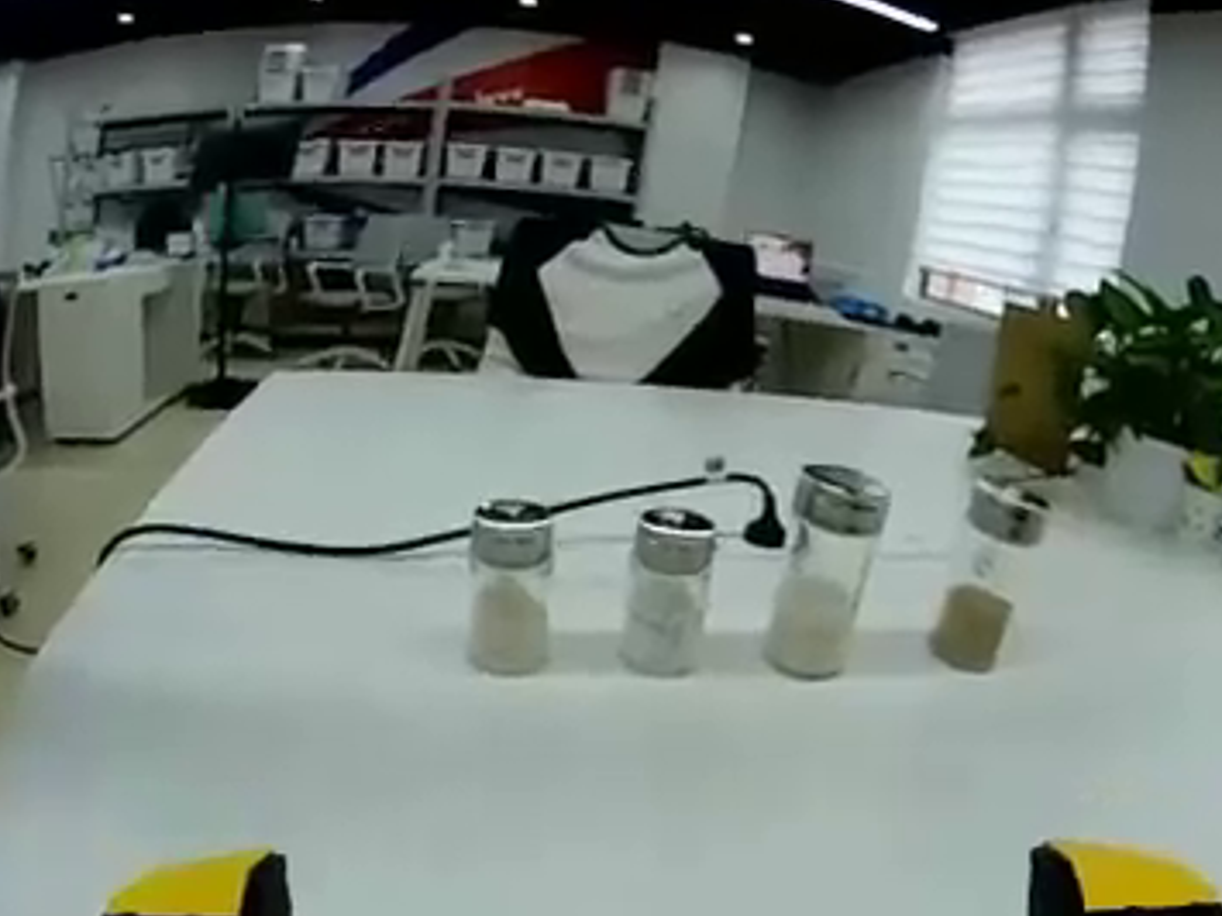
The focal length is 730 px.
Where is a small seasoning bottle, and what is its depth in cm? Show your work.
Pixel: (669, 566)
Edges: (657, 672), (678, 512)
Apparent span = sqrt((678 - 657)**2 + (672 - 512)**2) = 161 px
Real span ~ 9.4 cm
Depth = focal length * real span / apparent span = 730 * 9.4 / 161 = 42.6 cm
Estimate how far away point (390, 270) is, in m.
3.771
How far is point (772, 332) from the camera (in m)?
3.956
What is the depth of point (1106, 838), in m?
0.319
